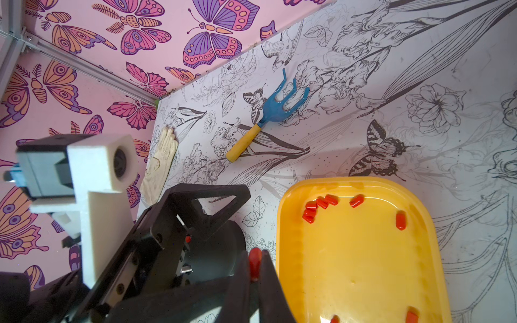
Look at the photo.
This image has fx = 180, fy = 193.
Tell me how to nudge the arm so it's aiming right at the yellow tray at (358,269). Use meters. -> right 0.139 m; down 0.147 m
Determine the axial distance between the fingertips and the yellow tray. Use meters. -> 0.095 m
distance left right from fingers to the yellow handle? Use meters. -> left 0.030 m
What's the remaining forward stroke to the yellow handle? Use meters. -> 0.308 m
